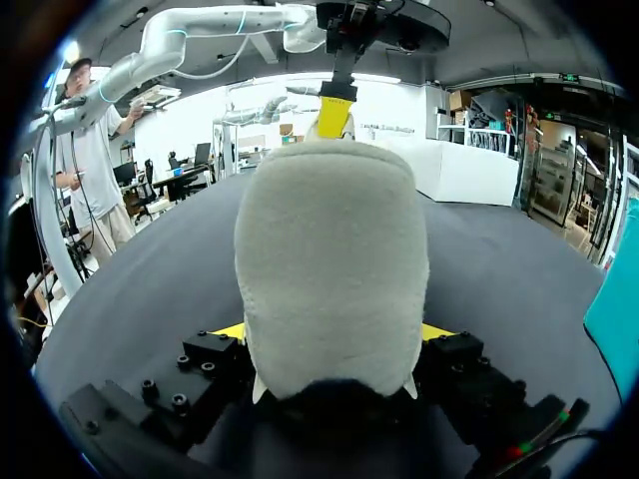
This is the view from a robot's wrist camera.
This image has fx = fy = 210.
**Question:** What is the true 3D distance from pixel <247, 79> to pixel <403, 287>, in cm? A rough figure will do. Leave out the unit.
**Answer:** 524

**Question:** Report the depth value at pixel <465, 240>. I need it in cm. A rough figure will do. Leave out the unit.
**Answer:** 26

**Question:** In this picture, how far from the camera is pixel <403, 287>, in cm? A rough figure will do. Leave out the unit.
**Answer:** 6

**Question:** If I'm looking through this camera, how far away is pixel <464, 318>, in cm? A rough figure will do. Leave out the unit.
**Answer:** 14

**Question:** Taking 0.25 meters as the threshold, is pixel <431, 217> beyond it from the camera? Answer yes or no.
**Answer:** Yes

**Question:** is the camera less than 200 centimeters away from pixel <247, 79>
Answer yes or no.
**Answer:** No

